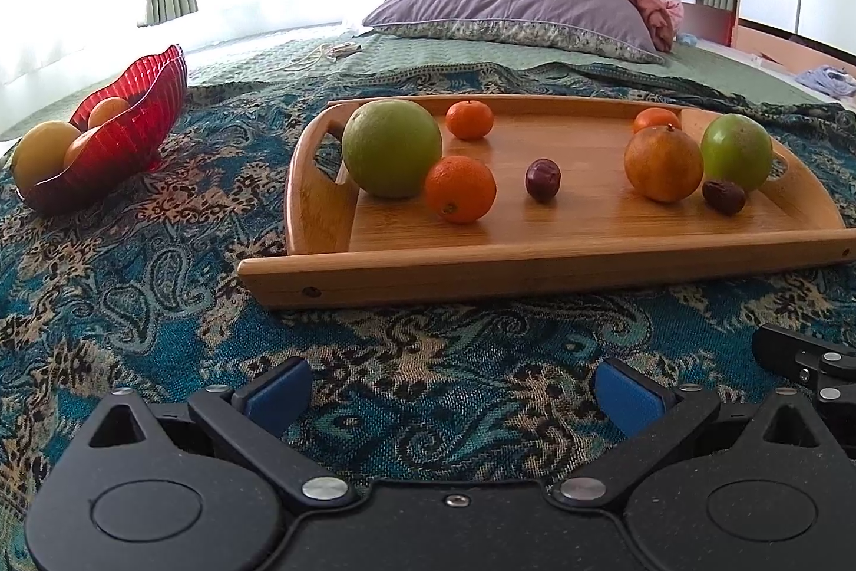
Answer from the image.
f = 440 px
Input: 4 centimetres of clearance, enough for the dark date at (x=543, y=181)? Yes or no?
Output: Yes
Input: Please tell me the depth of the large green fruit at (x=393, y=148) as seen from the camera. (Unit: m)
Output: About 0.228 metres
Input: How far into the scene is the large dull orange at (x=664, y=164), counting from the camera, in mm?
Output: About 233 millimetres
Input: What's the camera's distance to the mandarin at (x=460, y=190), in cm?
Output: About 21.4 centimetres
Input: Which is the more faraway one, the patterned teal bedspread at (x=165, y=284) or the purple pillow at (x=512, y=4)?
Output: The purple pillow
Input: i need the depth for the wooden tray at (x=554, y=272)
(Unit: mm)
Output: About 185 millimetres
